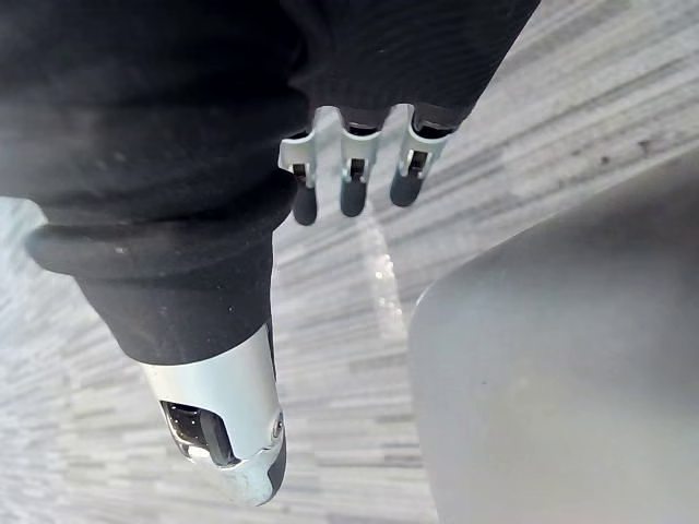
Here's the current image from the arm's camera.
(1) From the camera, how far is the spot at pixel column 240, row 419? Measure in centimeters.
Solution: 8.1
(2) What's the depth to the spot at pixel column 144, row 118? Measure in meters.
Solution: 0.045
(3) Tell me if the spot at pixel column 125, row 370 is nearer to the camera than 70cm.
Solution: No
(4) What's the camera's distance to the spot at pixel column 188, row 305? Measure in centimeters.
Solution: 6.4
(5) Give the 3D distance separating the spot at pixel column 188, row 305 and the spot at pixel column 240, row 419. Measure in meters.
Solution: 0.034
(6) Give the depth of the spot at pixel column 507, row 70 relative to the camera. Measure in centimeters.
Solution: 48.3
